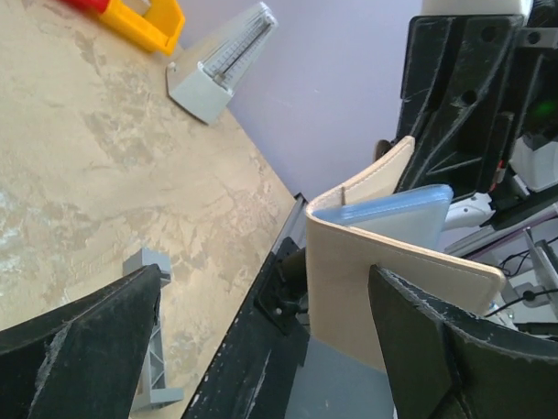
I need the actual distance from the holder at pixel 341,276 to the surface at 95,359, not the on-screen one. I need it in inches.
Around 3.8 in.
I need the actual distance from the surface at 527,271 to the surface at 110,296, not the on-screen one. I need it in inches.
Around 37.2 in.
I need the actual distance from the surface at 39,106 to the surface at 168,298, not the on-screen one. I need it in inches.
Around 9.3 in.
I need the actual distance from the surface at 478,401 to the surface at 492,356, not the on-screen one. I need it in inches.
Around 0.4 in.
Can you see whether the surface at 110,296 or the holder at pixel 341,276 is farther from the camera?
The holder at pixel 341,276.
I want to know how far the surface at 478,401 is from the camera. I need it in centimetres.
Around 6.6 cm.
